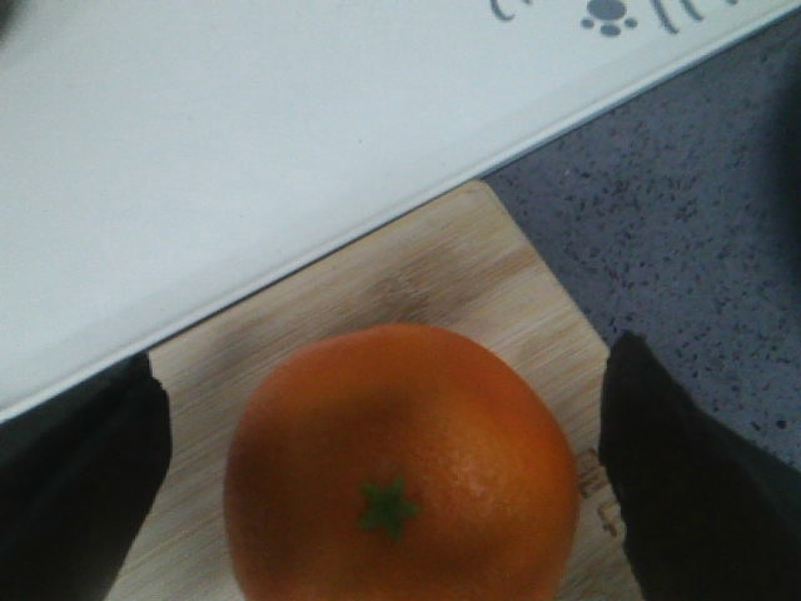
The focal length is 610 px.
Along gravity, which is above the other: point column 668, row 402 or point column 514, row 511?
Point column 668, row 402.
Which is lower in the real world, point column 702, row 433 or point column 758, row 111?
Point column 758, row 111.
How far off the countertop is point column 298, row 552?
Roughly 2.8 inches.
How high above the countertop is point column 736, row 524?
Roughly 4.3 inches.
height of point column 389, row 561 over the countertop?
Roughly 2.9 inches.
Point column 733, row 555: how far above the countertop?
Roughly 4.3 inches.
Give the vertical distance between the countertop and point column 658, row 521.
Roughly 3.7 inches.
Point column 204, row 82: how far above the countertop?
Roughly 0.0 inches.
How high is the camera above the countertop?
Roughly 7.3 inches.
